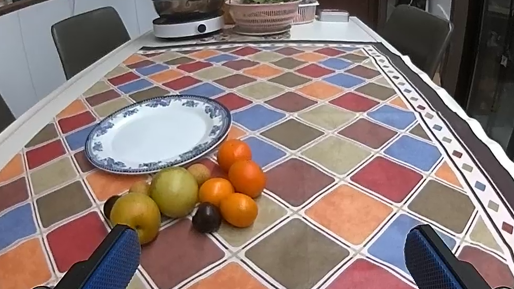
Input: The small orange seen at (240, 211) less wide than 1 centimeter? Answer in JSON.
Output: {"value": false}
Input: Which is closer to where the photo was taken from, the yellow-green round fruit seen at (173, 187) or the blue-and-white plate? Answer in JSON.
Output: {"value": "yellow-green round fruit"}
